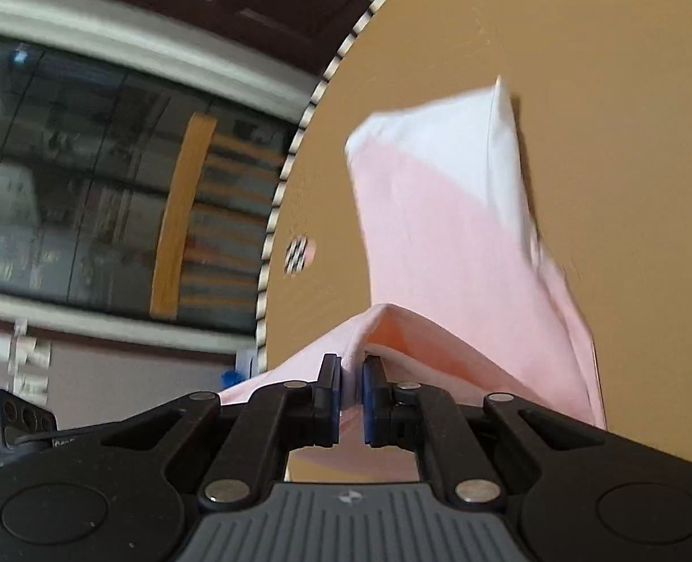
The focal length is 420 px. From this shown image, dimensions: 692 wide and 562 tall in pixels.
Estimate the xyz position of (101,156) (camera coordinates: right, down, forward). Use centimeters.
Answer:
(-135.0, -67.7, 200.5)

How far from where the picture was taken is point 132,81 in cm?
206.0

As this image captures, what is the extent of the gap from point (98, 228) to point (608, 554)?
2413mm

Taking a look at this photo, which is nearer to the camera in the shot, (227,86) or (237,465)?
(237,465)

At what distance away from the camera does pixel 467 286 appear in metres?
0.361

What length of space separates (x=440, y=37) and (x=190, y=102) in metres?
2.243

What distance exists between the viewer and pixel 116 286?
6.735ft

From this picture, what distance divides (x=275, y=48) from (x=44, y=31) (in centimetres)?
135.3

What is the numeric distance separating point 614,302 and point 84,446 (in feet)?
1.002

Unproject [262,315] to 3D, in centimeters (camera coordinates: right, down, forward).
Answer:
(-14.0, 5.9, 70.7)

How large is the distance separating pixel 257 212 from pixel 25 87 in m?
1.633

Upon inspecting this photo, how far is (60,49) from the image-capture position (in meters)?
1.738

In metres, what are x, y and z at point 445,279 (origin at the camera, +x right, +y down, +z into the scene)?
(0.090, -0.001, 0.381)

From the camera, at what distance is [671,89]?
228mm

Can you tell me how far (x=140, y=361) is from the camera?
193.5 centimetres

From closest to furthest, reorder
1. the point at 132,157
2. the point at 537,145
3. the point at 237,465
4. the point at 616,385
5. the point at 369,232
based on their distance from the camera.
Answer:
the point at 237,465, the point at 616,385, the point at 537,145, the point at 369,232, the point at 132,157

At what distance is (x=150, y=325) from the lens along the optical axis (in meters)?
2.073

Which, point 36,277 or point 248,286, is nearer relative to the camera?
point 36,277

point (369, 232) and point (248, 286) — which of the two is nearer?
point (369, 232)

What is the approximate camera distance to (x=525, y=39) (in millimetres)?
346

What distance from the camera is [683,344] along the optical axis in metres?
0.211

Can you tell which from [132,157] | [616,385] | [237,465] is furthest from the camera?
[132,157]

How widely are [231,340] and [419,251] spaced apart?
80.61 inches
